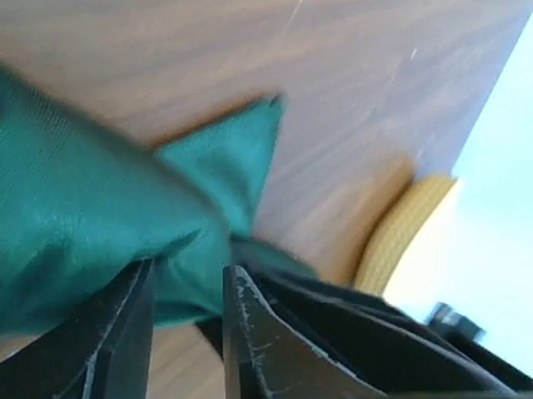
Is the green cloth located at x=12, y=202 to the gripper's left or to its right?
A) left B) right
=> A
